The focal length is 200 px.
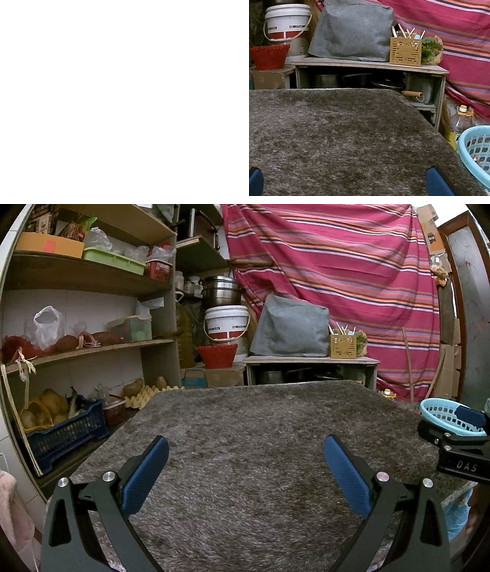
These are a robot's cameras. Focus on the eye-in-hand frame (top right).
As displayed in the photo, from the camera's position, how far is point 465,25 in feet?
3.918

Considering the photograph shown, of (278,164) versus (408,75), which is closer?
(278,164)

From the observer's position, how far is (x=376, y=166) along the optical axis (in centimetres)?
26.5

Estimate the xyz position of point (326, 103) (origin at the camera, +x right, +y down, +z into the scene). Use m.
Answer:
(-0.111, 0.015, 0.511)

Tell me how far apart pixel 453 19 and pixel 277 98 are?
1191mm

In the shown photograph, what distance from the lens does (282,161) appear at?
0.855 ft

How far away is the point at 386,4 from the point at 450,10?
0.441 meters

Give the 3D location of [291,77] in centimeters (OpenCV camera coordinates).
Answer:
(-40.3, -11.1, 97.1)

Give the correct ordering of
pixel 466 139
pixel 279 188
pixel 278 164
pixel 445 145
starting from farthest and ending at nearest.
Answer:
pixel 466 139 → pixel 445 145 → pixel 278 164 → pixel 279 188

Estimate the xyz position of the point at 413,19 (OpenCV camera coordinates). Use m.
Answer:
(0.299, -0.510, 1.204)

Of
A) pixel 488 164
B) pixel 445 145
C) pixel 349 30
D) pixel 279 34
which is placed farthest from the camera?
pixel 279 34

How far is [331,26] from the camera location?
1.012 m

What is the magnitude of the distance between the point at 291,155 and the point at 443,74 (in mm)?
800

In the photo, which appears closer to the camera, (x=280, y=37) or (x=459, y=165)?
(x=459, y=165)

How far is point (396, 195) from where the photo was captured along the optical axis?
8.35 inches

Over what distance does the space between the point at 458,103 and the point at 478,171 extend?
1.226 metres

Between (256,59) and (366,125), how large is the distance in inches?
31.84

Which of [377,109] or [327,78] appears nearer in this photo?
[377,109]

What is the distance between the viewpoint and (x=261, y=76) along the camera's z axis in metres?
0.856

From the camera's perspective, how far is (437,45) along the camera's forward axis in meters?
1.101

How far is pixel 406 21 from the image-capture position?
1.216 meters

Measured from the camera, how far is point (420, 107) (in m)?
0.986

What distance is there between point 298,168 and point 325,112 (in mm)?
210
